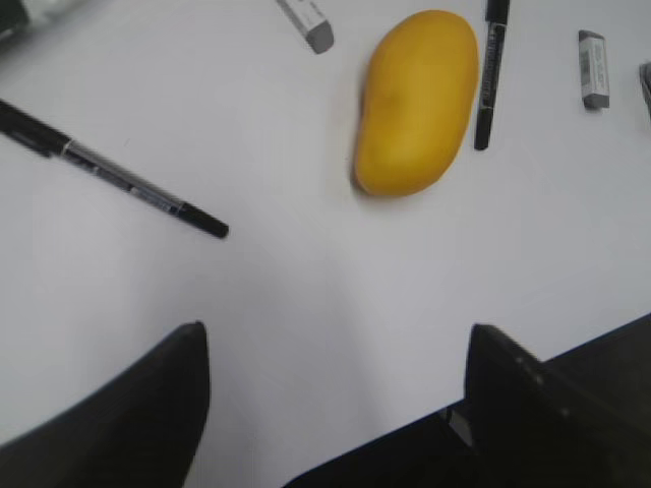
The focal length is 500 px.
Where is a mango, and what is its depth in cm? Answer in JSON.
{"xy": [423, 68], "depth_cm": 26.9}
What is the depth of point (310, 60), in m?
0.310
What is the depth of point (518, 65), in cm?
35.7
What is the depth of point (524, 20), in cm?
36.5
